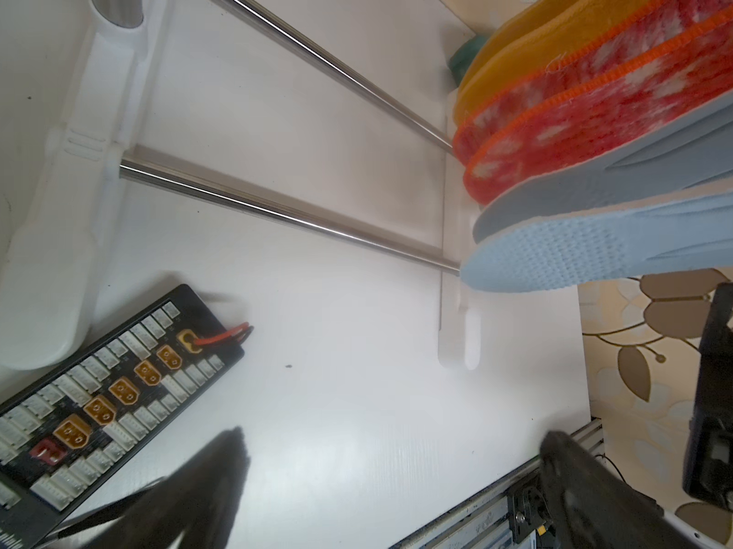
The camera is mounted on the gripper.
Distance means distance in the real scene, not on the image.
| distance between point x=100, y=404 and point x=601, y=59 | 0.388 m. |
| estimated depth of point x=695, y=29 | 0.162 m. |
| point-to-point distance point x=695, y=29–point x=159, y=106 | 0.363 m. |
